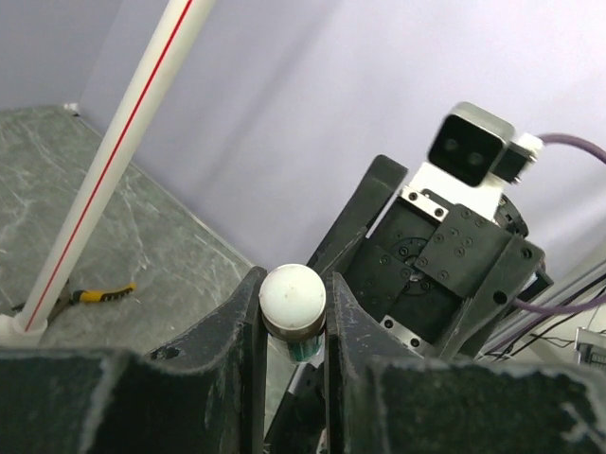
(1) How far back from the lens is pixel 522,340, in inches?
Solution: It's about 32.0 inches away.
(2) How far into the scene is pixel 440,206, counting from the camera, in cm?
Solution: Close to 26.2 centimeters.
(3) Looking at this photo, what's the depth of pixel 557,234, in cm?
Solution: Its depth is about 78.6 centimeters.
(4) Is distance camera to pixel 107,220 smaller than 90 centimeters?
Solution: yes
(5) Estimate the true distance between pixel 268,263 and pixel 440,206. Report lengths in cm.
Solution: Looks like 70.6 centimeters.
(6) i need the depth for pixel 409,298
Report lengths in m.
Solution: Around 0.257 meters.
